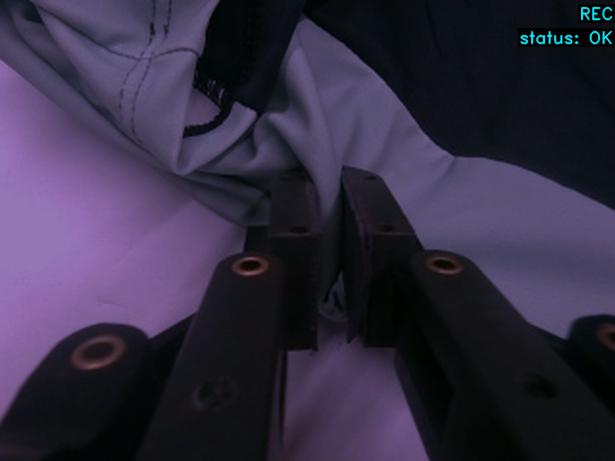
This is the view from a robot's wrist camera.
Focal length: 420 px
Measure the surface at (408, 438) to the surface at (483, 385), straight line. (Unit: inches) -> From the surface at (408, 438) to the surface at (483, 385) it is 1.9 in.
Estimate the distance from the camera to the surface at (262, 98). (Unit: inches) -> The surface at (262, 98) sits 4.0 in from the camera.
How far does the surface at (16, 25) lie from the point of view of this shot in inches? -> The depth at the surface at (16, 25) is 3.5 in.
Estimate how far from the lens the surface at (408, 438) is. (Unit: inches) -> The distance from the camera to the surface at (408, 438) is 3.6 in.
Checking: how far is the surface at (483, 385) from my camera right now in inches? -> From the viewpoint of this photo, the surface at (483, 385) is 2.1 in away.
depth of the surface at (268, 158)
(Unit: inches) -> The camera sees the surface at (268, 158) at a depth of 4.1 in.
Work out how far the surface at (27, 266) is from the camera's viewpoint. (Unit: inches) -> The surface at (27, 266) is at a depth of 3.9 in.
